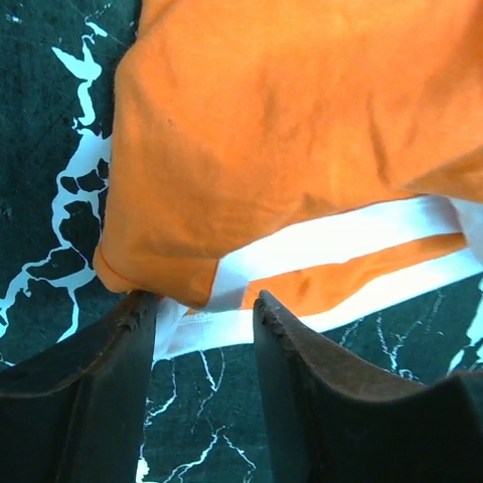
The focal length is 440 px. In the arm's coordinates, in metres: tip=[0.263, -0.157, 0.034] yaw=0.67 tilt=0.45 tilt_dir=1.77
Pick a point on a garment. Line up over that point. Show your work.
Garment: pixel (375, 148)
Going straight down, the gripper lands at: (202, 297)
Offset right in the image ~ 0.038 m
Offset up in the image ~ 0.056 m
Image right, in the arm's axes = (cos(yaw), sin(yaw)) = (cos(0.67), sin(0.67)) = (0.784, 0.621)
Image up, in the arm's axes = (-sin(yaw), cos(yaw)) = (-0.621, 0.784)
Move = offset right * image right + offset up * image up = 0.038 * (0.784, 0.621) + 0.056 * (-0.621, 0.784) = (-0.005, 0.068) m
Goal = tip + move = (0.263, -0.157) + (-0.005, 0.068) = (0.258, -0.089) m
Length of the move = sqrt((-0.005)**2 + 0.068**2) = 0.068 m
Lined up already (within 0.02 m)? 0.068 >= 0.02, so no
